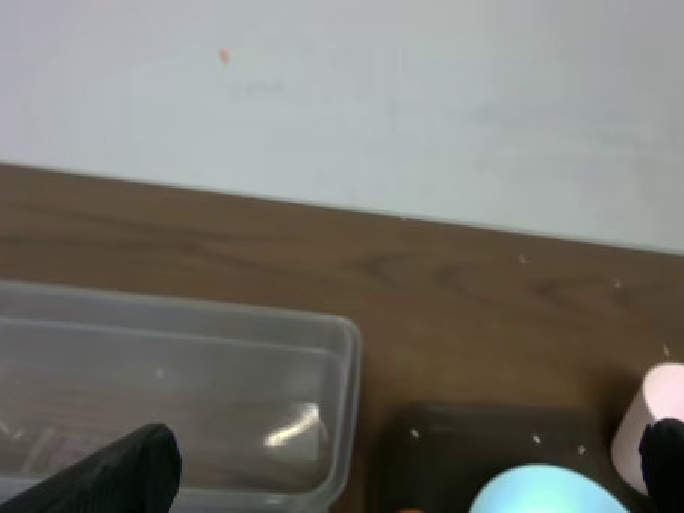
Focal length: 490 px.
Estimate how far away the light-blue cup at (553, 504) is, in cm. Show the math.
Actual size ≈ 9.7 cm
Edges: (472, 504), (621, 504)
Size in pixels = 621 - 472 = 149 px
Distance = focal length × actual size / size in pixels = 490 × 9.7 / 149 = 31.9 cm
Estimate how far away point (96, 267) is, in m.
0.475
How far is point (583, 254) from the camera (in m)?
0.607
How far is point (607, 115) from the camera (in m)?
0.522
